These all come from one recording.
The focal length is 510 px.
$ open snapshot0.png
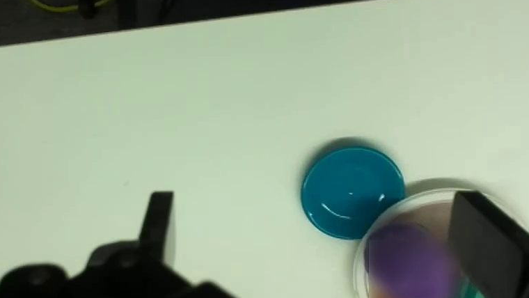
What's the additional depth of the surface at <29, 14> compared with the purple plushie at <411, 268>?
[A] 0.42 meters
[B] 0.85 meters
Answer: B
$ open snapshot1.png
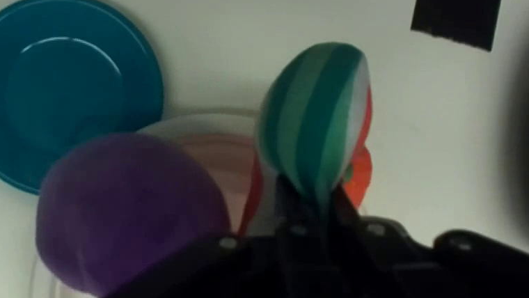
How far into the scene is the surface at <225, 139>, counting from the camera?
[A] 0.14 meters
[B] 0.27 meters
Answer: B
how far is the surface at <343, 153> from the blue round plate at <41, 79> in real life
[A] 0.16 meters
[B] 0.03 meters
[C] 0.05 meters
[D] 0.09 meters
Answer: A
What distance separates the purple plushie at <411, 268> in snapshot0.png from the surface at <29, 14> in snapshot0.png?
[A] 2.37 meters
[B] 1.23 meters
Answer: B
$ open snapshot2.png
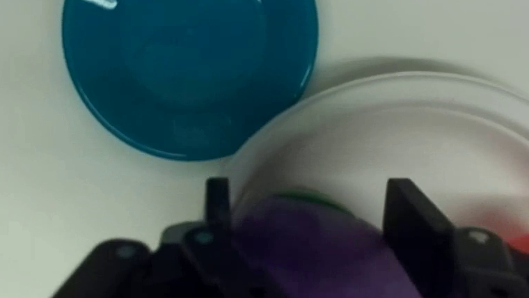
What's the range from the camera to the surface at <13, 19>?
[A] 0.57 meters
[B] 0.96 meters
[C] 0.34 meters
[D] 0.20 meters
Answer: D
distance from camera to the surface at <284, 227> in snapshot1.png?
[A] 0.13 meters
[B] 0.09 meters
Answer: A
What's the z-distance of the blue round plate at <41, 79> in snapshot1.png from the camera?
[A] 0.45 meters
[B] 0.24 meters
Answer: B
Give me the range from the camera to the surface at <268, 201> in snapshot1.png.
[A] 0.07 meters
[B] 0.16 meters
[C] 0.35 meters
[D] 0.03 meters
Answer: B
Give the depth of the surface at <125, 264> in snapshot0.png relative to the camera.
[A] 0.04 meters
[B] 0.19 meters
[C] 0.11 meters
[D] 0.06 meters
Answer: C
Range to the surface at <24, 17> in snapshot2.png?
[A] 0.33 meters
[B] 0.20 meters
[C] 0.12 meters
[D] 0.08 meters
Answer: B
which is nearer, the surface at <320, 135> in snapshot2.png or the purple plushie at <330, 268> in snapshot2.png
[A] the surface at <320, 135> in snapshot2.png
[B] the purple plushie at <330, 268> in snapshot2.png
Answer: B
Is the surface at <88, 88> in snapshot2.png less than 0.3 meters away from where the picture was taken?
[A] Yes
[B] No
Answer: A
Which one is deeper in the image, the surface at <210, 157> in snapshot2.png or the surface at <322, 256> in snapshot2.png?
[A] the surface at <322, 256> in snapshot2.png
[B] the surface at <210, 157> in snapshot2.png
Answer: B
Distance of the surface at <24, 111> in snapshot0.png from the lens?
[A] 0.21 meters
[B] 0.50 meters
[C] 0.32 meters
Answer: B
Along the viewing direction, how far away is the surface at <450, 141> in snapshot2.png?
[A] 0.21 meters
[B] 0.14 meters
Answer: A
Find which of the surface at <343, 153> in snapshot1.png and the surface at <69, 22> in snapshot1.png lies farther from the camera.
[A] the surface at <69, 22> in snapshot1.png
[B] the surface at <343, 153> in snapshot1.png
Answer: A
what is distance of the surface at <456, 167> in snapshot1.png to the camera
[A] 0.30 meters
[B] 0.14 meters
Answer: A
